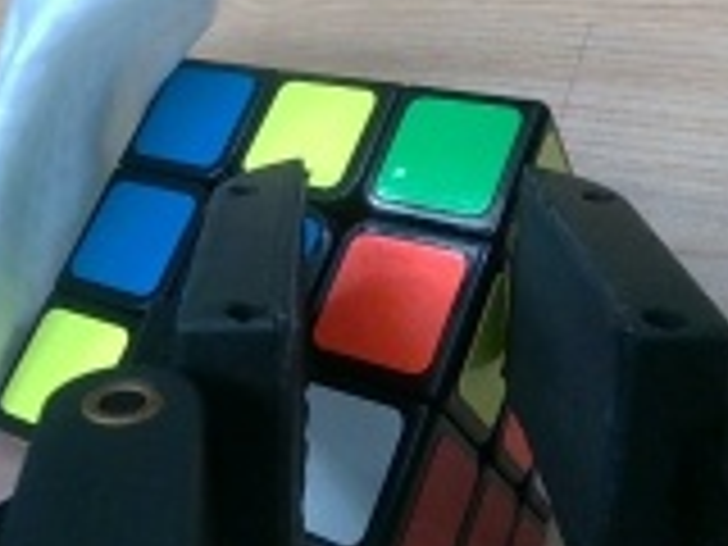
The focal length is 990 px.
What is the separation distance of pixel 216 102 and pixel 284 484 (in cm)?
5.5

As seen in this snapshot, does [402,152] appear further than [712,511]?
Yes

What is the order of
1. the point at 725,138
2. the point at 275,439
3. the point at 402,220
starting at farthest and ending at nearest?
the point at 725,138, the point at 402,220, the point at 275,439

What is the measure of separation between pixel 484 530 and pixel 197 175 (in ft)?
0.159

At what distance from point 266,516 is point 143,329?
30mm

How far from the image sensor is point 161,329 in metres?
0.098

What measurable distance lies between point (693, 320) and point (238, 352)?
33 millimetres

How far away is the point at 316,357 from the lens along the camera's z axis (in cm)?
9.4

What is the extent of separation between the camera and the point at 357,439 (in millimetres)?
89

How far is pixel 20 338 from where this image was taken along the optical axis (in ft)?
0.356

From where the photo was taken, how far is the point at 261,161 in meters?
0.106

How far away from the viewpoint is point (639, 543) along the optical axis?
7.8cm

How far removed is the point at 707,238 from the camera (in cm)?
15.9

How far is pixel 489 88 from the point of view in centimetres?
18.7

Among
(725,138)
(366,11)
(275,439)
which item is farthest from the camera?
(366,11)

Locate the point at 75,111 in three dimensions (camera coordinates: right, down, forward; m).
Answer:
(-0.032, -0.018, 0.106)

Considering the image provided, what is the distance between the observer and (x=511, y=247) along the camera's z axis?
96 millimetres

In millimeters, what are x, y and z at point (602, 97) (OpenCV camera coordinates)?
(42, -31, 177)

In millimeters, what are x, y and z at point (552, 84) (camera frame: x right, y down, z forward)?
(34, -35, 182)

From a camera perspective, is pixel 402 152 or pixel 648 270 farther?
pixel 402 152

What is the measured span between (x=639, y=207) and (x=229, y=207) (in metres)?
0.095

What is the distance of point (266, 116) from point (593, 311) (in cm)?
4.9

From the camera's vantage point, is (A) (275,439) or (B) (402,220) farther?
(B) (402,220)
